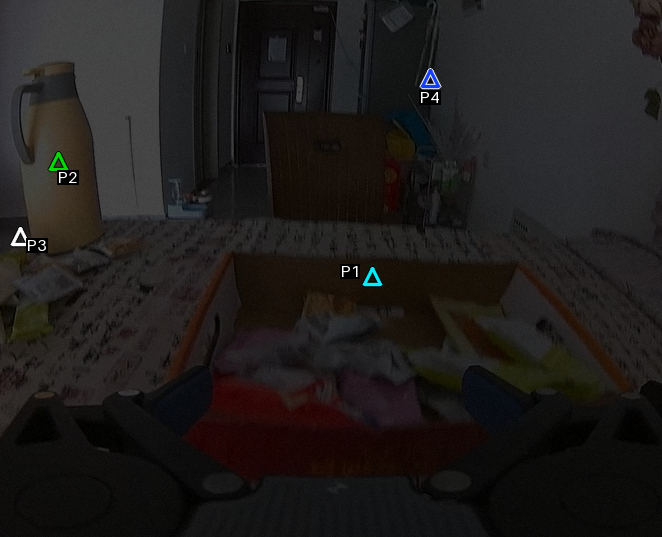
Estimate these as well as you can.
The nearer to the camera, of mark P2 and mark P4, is mark P2.
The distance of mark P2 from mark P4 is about 289 centimeters.
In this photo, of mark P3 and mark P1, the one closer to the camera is mark P1.
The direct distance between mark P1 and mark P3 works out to 328 centimeters.
